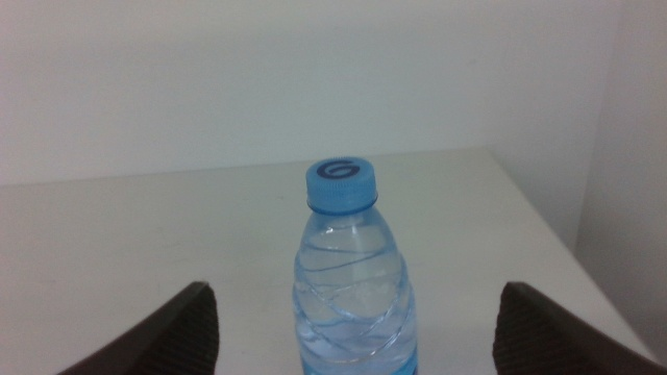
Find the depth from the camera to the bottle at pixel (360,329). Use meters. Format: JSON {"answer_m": 0.217}
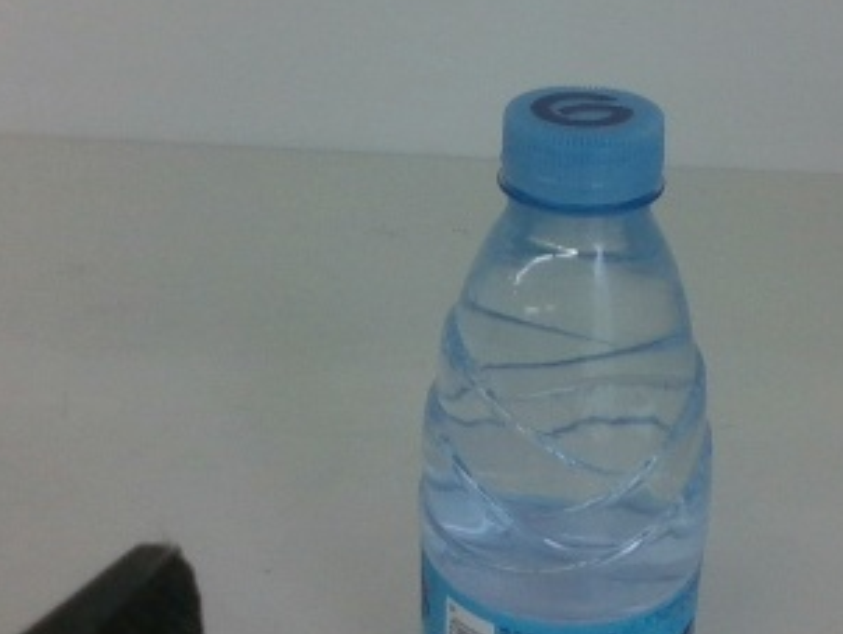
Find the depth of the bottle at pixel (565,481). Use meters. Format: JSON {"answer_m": 0.246}
